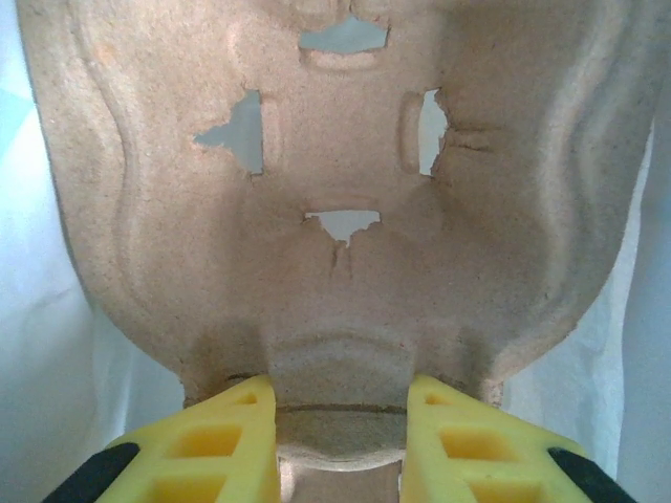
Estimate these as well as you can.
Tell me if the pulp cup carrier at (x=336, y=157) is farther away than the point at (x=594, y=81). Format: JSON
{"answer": true}
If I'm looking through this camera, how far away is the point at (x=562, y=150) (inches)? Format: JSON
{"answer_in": 2.9}
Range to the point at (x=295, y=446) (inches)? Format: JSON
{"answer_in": 3.4}
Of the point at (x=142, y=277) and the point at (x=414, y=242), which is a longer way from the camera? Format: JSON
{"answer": "point at (x=414, y=242)"}
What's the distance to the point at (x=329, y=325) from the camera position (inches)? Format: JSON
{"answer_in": 3.4}
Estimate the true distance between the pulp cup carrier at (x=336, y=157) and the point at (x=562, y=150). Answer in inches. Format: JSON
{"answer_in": 2.2}
